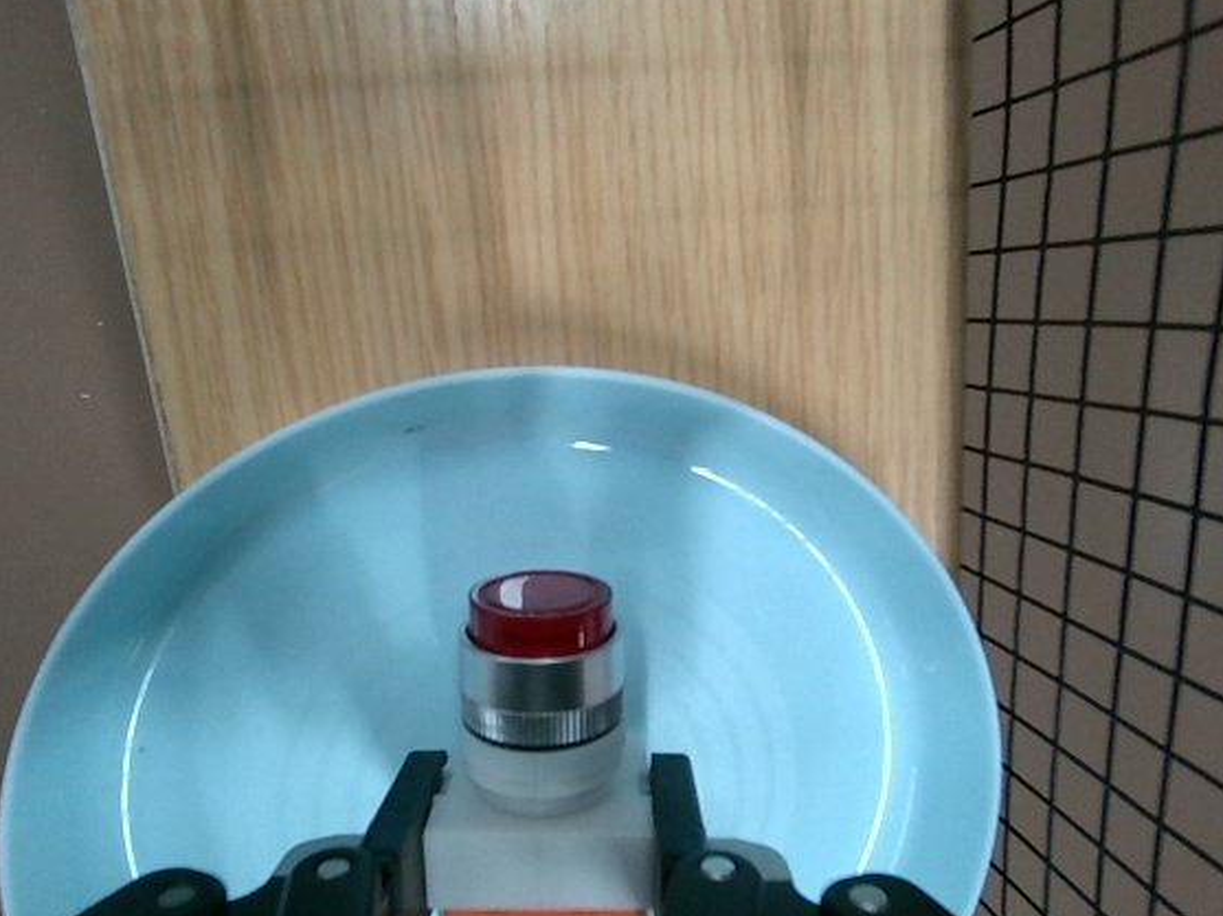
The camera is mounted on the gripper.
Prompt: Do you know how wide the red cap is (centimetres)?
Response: To grasp the red cap, the gripper must open about 2.2 centimetres.

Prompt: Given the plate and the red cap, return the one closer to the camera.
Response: Between the plate and the red cap, the lens is nearest to the red cap.

